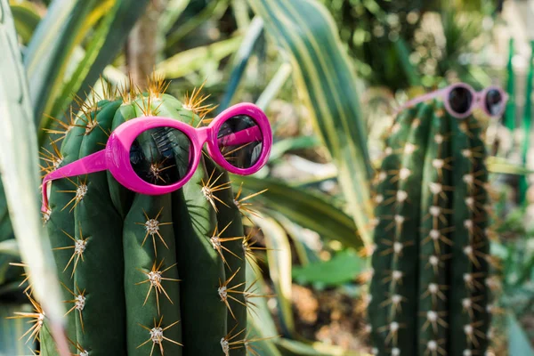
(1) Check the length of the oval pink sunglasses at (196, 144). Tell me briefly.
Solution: Looks like 158 millimetres.
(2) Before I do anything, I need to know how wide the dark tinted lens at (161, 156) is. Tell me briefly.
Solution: Somewhere near 42 millimetres.
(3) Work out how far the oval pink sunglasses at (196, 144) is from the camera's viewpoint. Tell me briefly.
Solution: About 598 millimetres from the camera.
